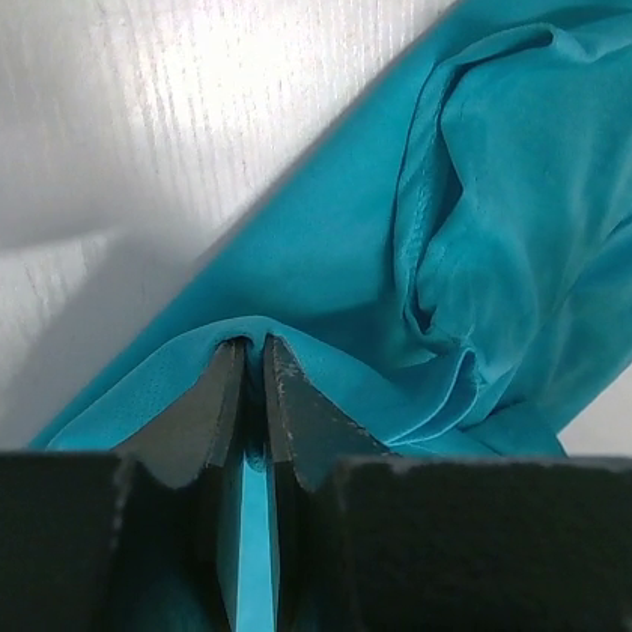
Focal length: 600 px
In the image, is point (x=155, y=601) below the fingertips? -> Yes.
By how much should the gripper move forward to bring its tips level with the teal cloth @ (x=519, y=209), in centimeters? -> Looks like 7.8 centimeters.
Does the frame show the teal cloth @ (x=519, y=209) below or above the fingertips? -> In the frame, the teal cloth @ (x=519, y=209) is above the fingertips.
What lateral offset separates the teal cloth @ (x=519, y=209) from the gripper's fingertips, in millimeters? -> From here, 100 millimeters right.
